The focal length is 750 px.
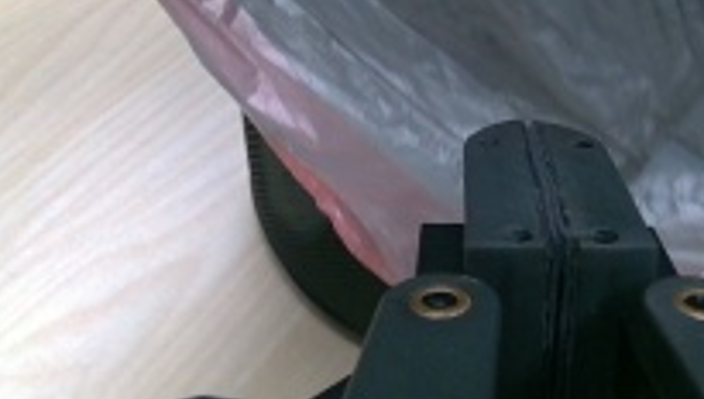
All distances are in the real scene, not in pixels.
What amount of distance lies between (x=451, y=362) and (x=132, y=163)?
0.291 meters

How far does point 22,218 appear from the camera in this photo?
319 millimetres

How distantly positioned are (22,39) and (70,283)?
0.421 feet

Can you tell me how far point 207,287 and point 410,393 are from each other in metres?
0.257

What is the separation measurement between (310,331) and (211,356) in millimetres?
38

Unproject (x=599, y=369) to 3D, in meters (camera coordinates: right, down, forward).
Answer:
(0.029, 0.020, 0.085)

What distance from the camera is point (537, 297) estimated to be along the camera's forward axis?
0.085 metres

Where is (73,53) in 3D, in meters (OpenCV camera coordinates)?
(-0.127, -0.069, 0.363)

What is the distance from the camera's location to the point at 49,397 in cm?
28.6

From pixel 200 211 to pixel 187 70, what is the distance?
7.7 centimetres

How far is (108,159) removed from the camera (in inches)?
13.27

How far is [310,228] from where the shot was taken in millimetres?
298

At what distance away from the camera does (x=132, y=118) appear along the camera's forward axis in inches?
13.71

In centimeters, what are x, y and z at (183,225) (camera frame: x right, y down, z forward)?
(-6.8, 1.0, 32.5)

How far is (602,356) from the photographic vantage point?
85 millimetres

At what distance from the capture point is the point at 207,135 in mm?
348

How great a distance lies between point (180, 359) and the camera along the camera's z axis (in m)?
0.296

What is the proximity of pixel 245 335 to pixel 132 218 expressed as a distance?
7.0 centimetres
